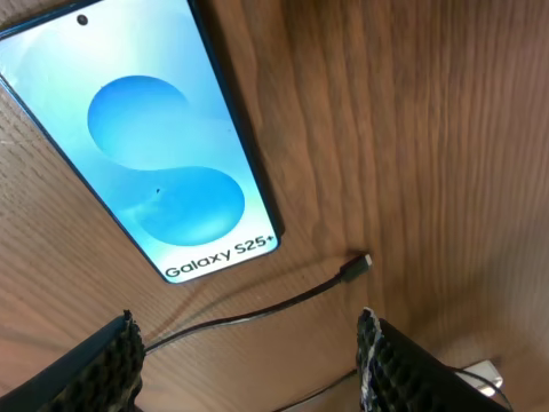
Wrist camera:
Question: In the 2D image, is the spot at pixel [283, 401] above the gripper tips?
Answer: No.

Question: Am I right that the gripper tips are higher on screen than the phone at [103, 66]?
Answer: No.

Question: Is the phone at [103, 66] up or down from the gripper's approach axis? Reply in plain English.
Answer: To aim directly at the phone at [103, 66], the end effector must shift, in its own frame, up.

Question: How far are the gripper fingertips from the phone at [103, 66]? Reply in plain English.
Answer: Measured from the fingertips, the phone at [103, 66] is 110 millimeters away.

